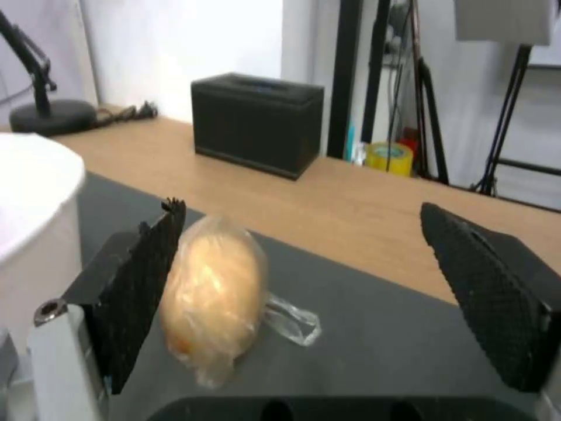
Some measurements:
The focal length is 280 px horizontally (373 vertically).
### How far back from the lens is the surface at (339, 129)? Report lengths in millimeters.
664 mm.

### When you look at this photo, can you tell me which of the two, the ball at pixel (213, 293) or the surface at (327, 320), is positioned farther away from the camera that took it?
The surface at (327, 320).

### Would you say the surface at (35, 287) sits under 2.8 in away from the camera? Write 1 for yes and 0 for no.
0

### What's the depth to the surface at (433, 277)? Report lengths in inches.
11.9 in.

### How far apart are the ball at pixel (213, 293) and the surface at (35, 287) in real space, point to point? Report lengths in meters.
0.107 m.

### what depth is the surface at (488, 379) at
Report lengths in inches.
8.6 in.

